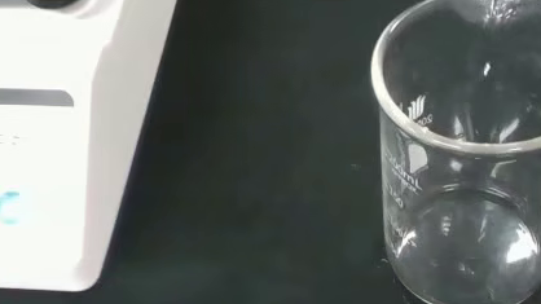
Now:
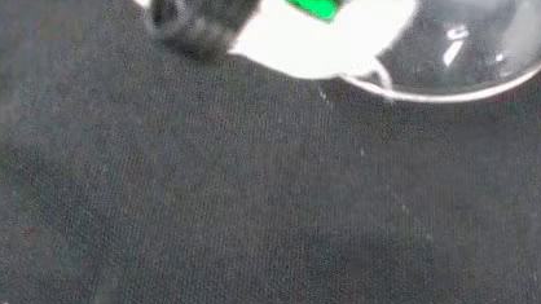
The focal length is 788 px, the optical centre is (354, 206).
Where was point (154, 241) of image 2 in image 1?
out of view
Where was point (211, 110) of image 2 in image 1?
out of view
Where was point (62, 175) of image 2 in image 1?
out of view
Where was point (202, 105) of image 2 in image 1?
out of view
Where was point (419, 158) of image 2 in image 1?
out of view
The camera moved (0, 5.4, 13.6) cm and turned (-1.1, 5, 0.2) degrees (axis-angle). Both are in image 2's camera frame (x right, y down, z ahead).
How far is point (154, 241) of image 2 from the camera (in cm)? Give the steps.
Match in image 1: out of view, so can't triangulate
Depth ≈ 14.4 cm
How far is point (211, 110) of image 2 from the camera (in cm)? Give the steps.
Match in image 1: out of view, so can't triangulate
Depth ≈ 15.9 cm
